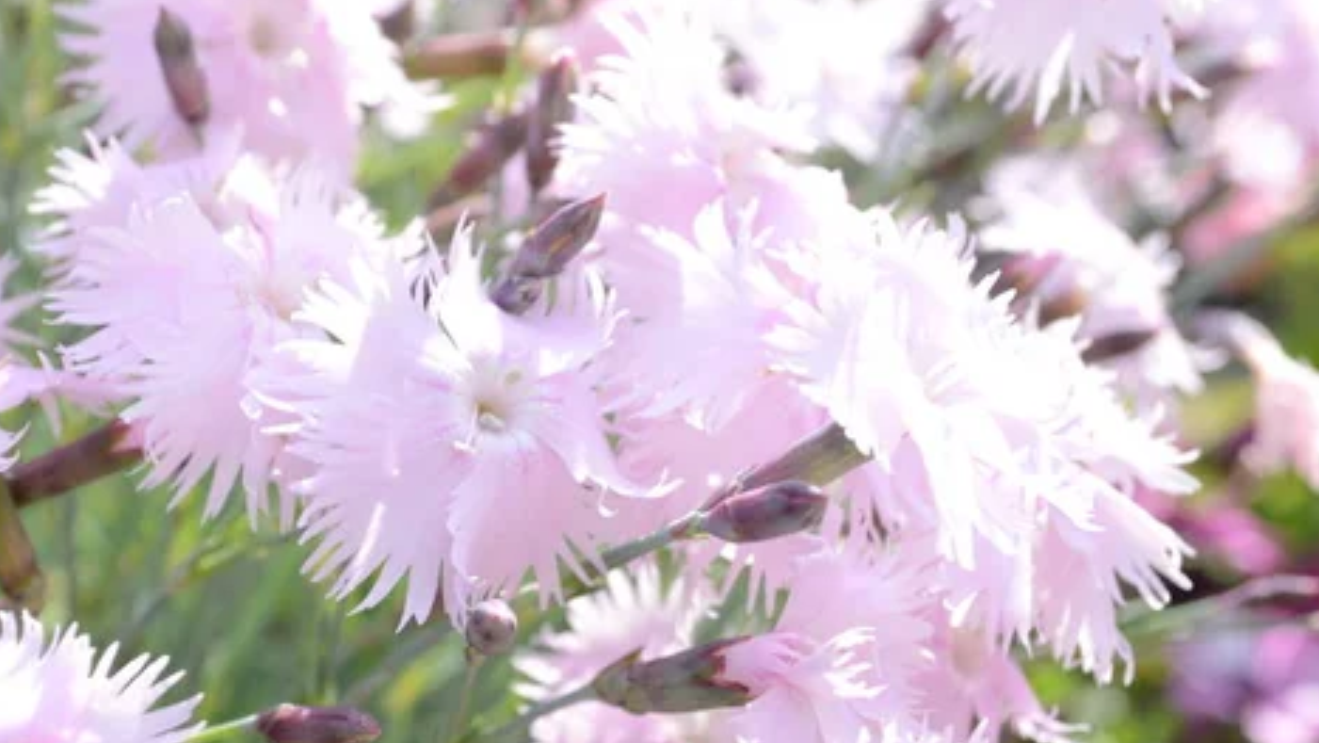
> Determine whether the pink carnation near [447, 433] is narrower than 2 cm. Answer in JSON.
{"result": false}
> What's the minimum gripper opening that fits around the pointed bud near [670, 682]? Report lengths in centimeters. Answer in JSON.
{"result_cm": 0.5}
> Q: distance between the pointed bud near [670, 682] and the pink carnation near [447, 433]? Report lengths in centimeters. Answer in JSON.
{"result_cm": 3.2}
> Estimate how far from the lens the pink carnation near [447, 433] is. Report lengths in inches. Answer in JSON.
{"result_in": 10.7}
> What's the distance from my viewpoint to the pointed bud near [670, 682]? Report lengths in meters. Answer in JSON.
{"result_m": 0.279}
